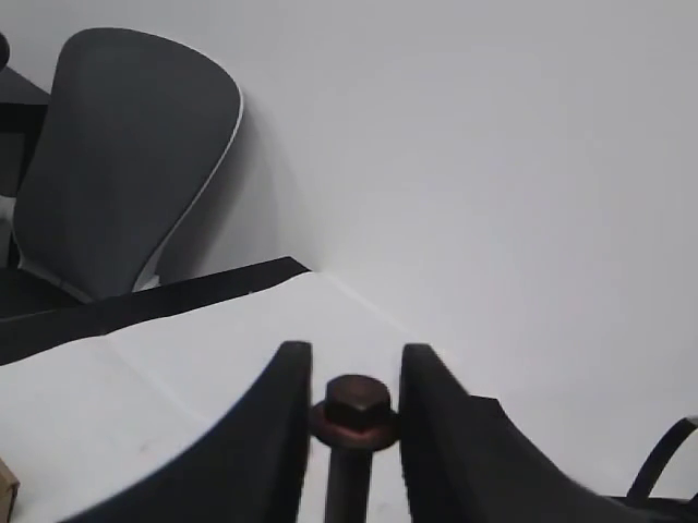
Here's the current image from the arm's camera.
Operator: Is the separation between the spot at 515,216 and the camera under 30 cm?
A. Yes
B. No
Robot: B
Operator: I'm wondering how far the spot at 299,392 is from the spot at 207,377.
A. 53.2 cm
B. 75.8 cm
C. 37.4 cm
D. 26.2 cm
Robot: A
Operator: So how far away from us is the spot at 113,449 in this picture?
A. 81.3 cm
B. 139.7 cm
C. 47.3 cm
Robot: C
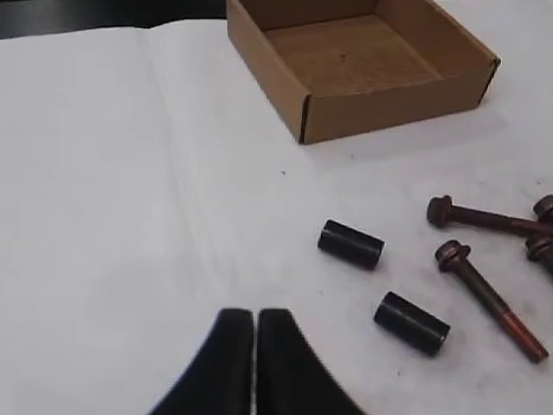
Operator: Is the separation between the spot at 159,12 and the camera under 73 cm?
A. Yes
B. No
Robot: A
Operator: I'm wondering how far the spot at 464,164 is from the spot at 107,412.
A. 27.4 cm
B. 47.5 cm
C. 15.8 cm
D. 9.2 cm
Robot: A
Operator: So how far away from us is the spot at 386,189 in this picture?
A. 74.7 cm
B. 37.8 cm
C. 147.7 cm
Robot: B
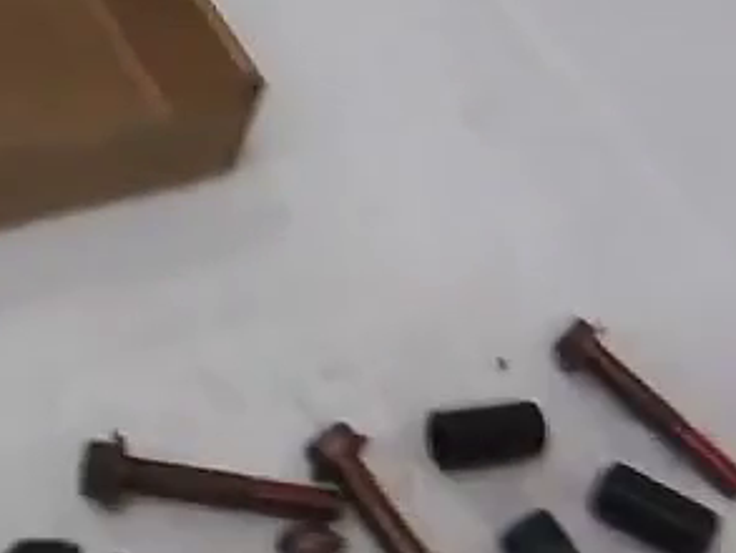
Operator: Is the separation between the spot at 184,272 and the camera under 100 cm?
A. No
B. Yes
Robot: B
Operator: I'm wondering how far the spot at 684,101 is from the spot at 244,355.
A. 41.9 cm
B. 16.6 cm
C. 26.4 cm
Robot: C
Operator: So how far away from us is the spot at 209,544 in this picture?
A. 61.5 cm
B. 18.2 cm
C. 33.5 cm
Robot: C
